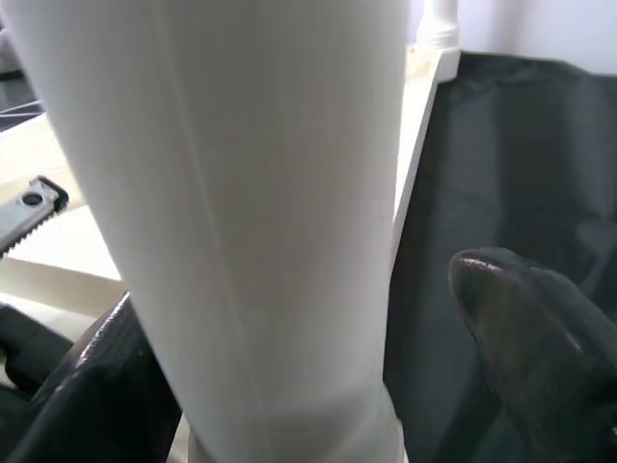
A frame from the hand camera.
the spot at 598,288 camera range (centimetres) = 23.7
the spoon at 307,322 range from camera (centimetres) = Not found.
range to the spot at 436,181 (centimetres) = 33.8
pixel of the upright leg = 242,193
